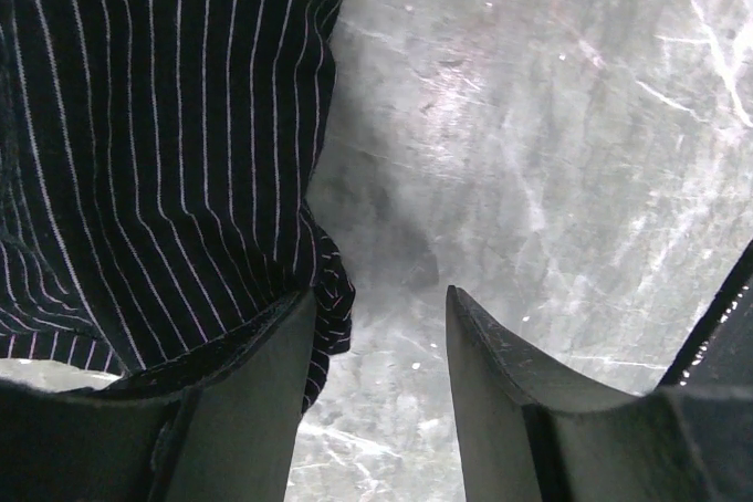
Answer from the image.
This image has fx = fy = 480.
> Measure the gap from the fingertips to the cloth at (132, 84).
0.087 m
